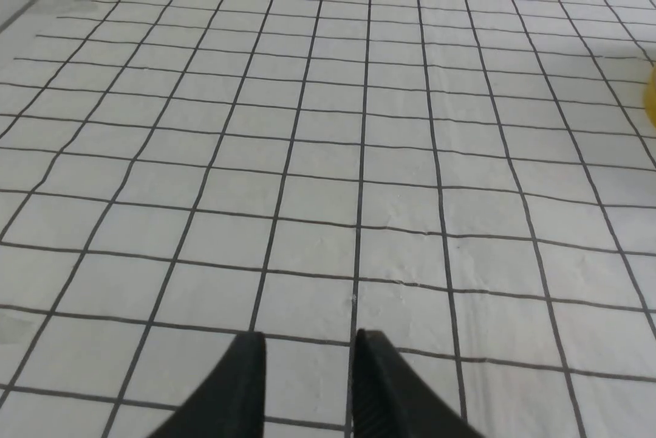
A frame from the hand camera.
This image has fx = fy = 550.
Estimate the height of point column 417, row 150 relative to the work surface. Its height is 0.000 metres.
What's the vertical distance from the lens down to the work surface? The camera is at 0.216 metres.
